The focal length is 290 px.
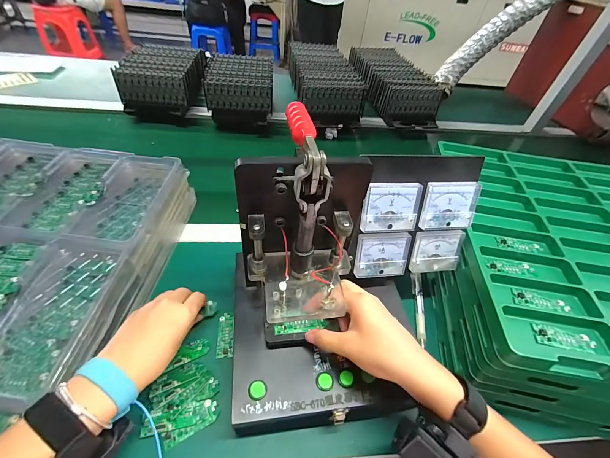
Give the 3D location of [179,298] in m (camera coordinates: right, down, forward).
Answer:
(-0.147, 0.081, 0.337)

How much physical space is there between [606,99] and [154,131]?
5.204 feet

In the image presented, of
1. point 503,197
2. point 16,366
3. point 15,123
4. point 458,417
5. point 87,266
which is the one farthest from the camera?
point 15,123

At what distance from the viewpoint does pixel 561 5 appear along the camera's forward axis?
3.133ft

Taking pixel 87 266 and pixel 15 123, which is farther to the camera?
pixel 15 123

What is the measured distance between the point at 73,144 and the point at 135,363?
23.14 inches

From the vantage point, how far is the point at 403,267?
369 mm

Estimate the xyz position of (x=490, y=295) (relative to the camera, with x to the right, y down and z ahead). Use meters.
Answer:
(0.199, 0.071, 0.309)

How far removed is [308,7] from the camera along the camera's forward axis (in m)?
2.079

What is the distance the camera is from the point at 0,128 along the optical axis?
0.583 meters

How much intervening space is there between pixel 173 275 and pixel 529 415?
0.553 m

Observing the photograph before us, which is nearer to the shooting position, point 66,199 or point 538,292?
point 538,292

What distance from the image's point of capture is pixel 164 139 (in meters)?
0.745

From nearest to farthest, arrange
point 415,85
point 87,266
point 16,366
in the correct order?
1. point 16,366
2. point 87,266
3. point 415,85

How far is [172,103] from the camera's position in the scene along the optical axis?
28.93 inches

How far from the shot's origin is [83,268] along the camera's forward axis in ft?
1.196

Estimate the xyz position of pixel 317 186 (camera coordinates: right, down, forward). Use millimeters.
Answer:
(10, -32, 220)

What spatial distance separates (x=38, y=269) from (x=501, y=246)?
1.914 feet

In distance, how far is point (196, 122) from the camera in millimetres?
777

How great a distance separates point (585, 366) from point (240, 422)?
0.332 m

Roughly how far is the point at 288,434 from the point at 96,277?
299mm

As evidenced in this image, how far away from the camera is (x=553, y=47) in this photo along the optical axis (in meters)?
1.026

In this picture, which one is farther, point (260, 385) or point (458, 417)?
point (260, 385)
